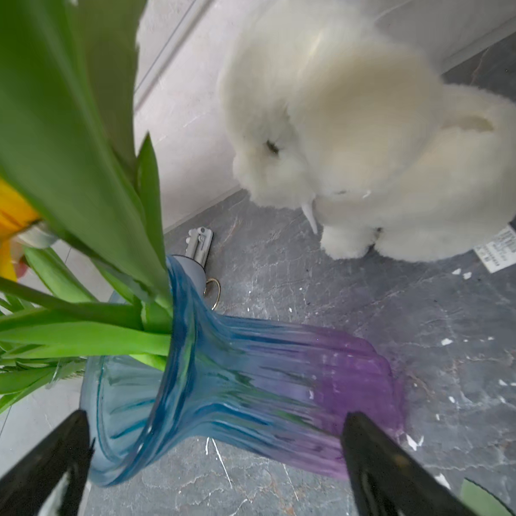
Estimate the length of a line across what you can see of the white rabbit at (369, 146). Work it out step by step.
Physical size ~ 21.9 cm
Endpoints: (226, 62), (506, 226)
Apparent size = sqrt((506 - 226)**2 + (226 - 62)**2) = 324 px
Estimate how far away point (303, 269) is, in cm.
35.4
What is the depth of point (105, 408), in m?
0.156
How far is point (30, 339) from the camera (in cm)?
10.7
